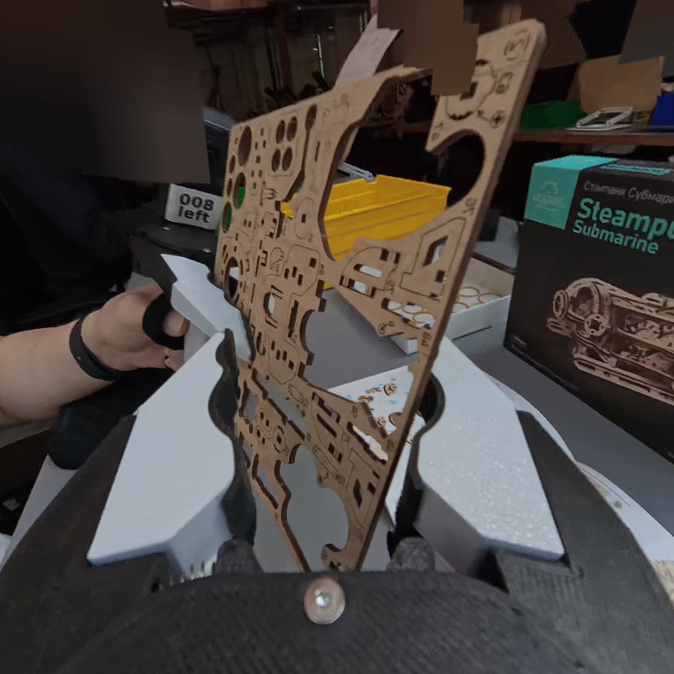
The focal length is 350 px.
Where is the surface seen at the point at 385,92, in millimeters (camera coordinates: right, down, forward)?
(15, -74, 111)

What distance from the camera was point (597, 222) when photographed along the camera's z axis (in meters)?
0.25

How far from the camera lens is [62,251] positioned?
3.146 feet

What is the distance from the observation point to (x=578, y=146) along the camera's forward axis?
182.7 centimetres

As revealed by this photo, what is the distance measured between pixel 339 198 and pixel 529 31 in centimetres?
63.5

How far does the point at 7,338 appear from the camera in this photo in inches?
13.83

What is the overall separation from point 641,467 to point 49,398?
1.655ft

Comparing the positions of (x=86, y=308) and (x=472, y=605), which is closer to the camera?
(x=472, y=605)

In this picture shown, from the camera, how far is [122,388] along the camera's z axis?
1.157ft

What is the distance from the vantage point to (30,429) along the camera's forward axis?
1333 mm

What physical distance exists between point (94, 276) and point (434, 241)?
3.814 feet

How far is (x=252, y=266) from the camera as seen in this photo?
17.9cm

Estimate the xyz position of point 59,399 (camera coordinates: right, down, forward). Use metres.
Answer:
(-0.276, 0.063, 0.338)

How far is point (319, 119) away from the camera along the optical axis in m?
0.14

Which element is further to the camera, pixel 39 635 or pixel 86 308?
pixel 86 308

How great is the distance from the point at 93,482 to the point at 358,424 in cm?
6.9

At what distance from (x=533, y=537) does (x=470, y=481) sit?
1.4cm

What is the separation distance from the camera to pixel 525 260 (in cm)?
31.3

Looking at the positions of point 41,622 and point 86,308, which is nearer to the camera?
point 41,622

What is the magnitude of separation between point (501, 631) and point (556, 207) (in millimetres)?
299

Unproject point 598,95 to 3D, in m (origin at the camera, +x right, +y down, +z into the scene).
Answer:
(1.237, -1.135, 1.761)
